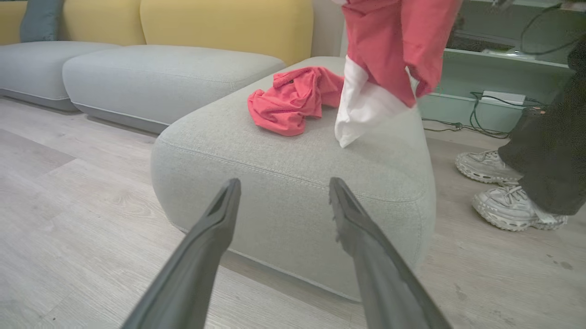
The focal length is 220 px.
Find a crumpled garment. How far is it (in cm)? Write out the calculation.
Pixel: (293, 98)
Opposite edges: (258, 126), (331, 71)
Size in the image = √((331 − 258)² + (126 − 71)²) = 91 px
Actual size ≈ 18.0 cm
Distance = focal length × actual size / size in the image = 220 × 18.0 / 91 = 43.5 cm
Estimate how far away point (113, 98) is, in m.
1.127
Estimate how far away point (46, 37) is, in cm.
170.8
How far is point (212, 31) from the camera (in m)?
1.398
